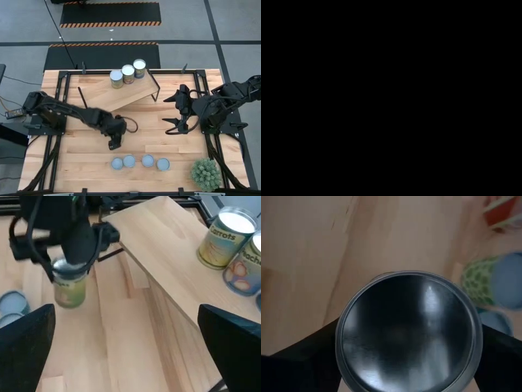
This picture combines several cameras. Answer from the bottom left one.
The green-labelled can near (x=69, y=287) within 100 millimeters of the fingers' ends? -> No.
